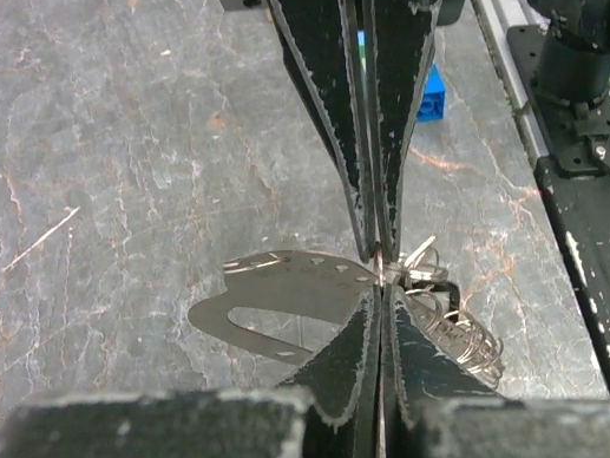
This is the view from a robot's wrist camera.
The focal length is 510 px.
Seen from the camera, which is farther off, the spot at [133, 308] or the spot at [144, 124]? I'd go with the spot at [144, 124].
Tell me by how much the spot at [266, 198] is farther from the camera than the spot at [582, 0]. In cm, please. 8.9 cm.
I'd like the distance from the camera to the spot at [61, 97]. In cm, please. The camera is 52.7 cm from the spot at [61, 97].
